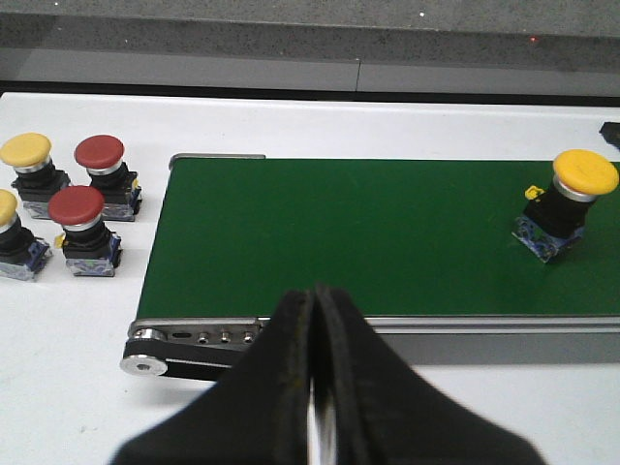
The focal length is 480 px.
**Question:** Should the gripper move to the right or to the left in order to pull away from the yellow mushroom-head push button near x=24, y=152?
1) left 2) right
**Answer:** 2

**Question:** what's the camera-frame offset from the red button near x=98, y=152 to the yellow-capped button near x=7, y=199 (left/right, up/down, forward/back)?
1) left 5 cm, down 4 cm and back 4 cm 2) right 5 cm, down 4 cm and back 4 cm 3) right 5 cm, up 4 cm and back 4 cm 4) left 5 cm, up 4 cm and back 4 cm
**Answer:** 1

